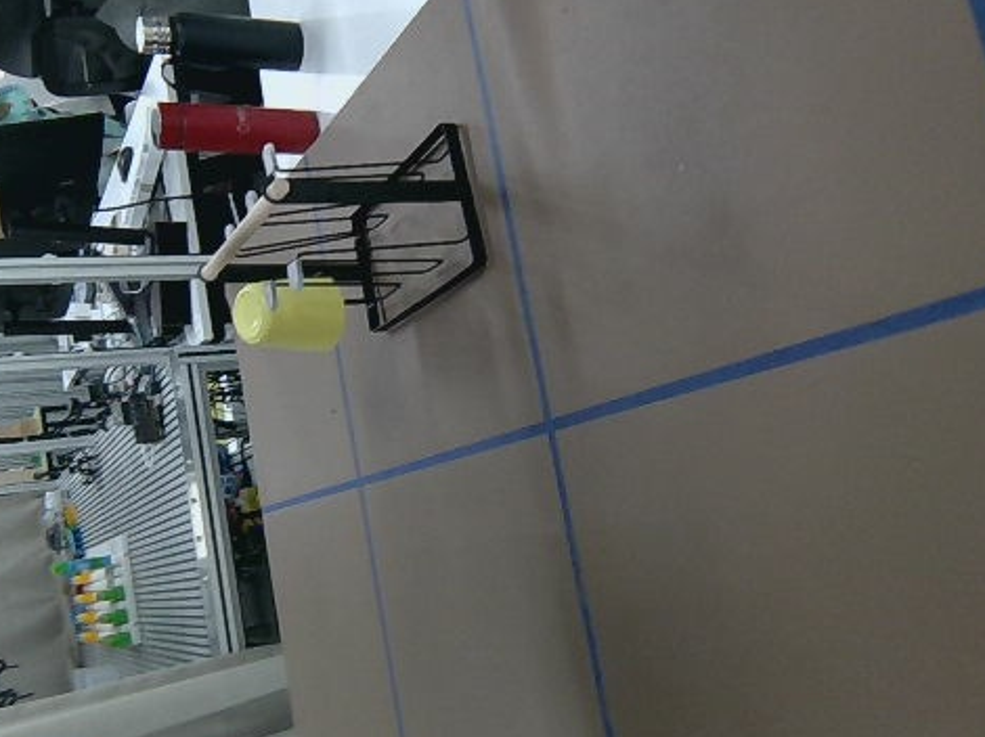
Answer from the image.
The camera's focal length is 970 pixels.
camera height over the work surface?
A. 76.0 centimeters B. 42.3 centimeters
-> B
